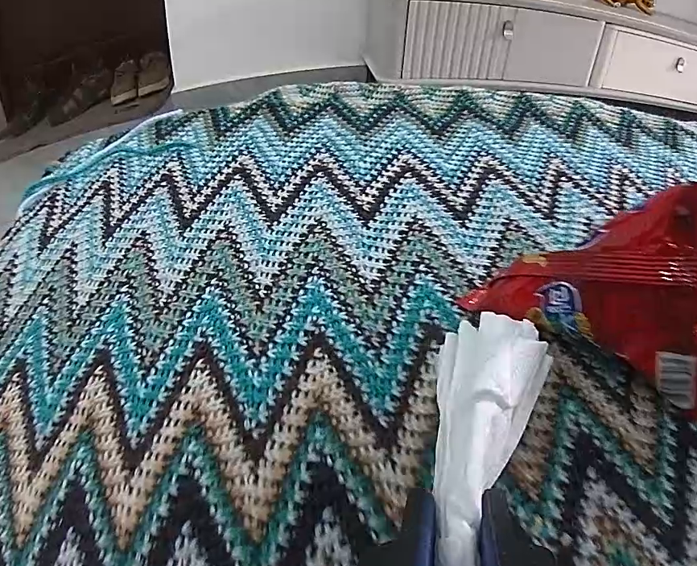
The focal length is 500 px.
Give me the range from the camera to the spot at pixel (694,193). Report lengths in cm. 11.3
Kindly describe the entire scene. A surface covered with a zigzag-patterned textile in teal, blue, beige, black and white fills most of the view. A gripper at the bottom holds a crumpled white tissue, and a shiny red packet rests on the right. In the background are a pale cabinet along the wall and some shoes in a dark area on the left.
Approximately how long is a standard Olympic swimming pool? A standard Olympic swimming pool is 50 metres long.
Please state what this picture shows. The picture shows a gripper holding a folded white tissue above a zigzag-patterned cloth, with a red packet lying nearby.
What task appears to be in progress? The gripper appears to be picking up or moving a white tissue.
